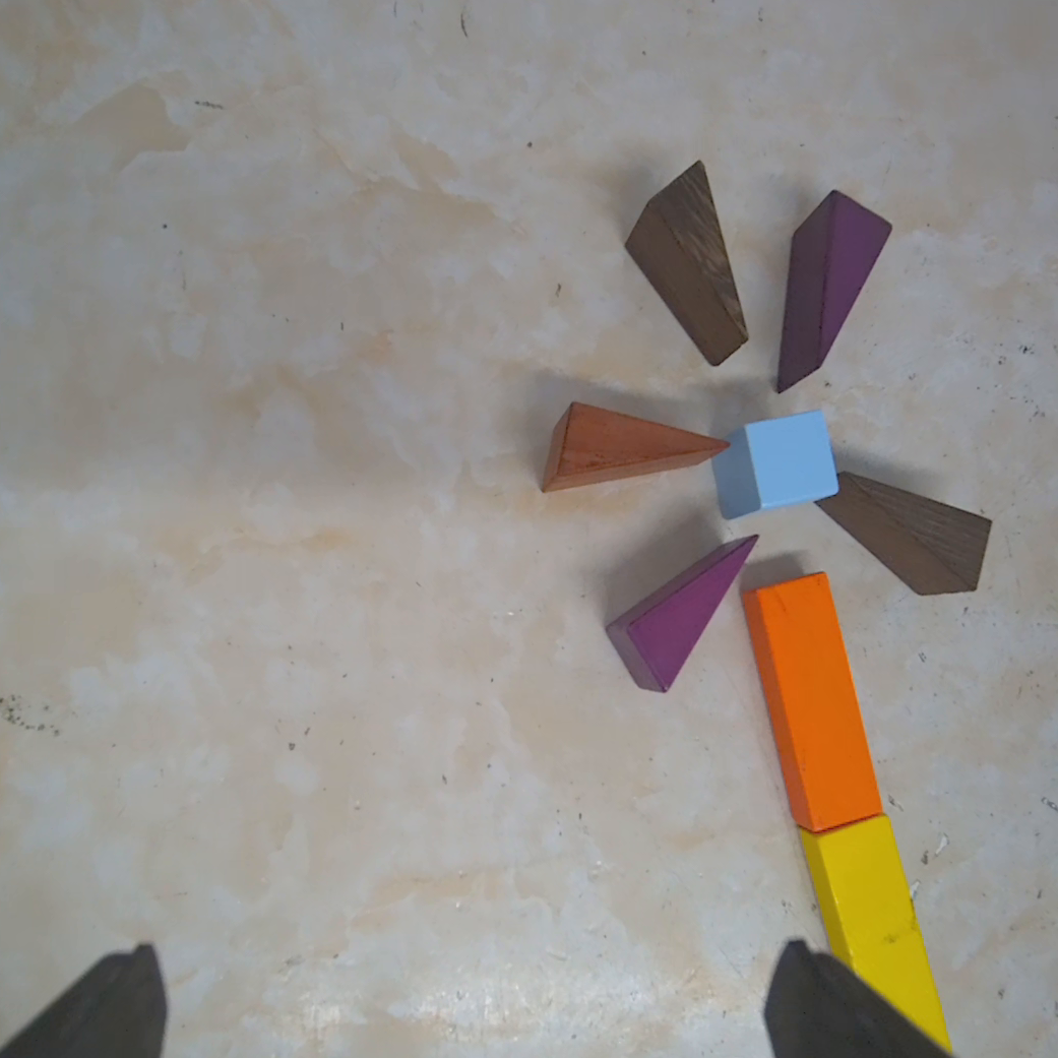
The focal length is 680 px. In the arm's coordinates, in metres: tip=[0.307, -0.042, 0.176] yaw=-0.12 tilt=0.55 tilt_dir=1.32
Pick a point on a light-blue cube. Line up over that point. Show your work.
Light-blue cube: pixel (772, 469)
Where the gripper would land: (413, 764)
Gap right in the image ≈ 0.127 m
Gap up in the image ≈ 0.101 m
Image right, in the arm's axes = (cos(yaw), sin(yaw)) = (cos(-0.12), sin(-0.12)) = (0.993, -0.120)
Image up, in the arm's axes = (-sin(yaw), cos(yaw)) = (0.120, 0.993)
Move = gap right × image right + gap up × image up = 0.127 × (0.993, -0.120) + 0.101 × (0.120, 0.993) = (0.138, 0.085) m
New position = tip + move = (0.307, -0.042) + (0.138, 0.085) = (0.445, 0.043) m
Distance to move = √(0.138² + 0.085²) = 0.162 m
Already lined up (within 0.02 m)? 0.162 ≥ 0.02, so no
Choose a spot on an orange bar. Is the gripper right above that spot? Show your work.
Orange bar: pixel (793, 613)
Where the gripper would land: (413, 764)
Gap right in the image ≈ 0.143 m
Gap up in the image ≈ 0.054 m
Image right, in the arm's axes = (cos(yaw), sin(yaw)) = (cos(-0.12), sin(-0.12)) = (0.993, -0.120)
Image up, in the arm's axes = (-sin(yaw), cos(yaw)) = (0.120, 0.993)
Move = gap right × image right + gap up × image up = 0.143 × (0.993, -0.120) + 0.054 × (0.120, 0.993) = (0.148, 0.036) m
New position = tip + move = (0.307, -0.042) + (0.148, 0.036) = (0.455, -0.006) m
Distance to move = √(0.148² + 0.036²) = 0.152 m
Lined up (within 0.02 m)? 0.152 ≥ 0.02, so no
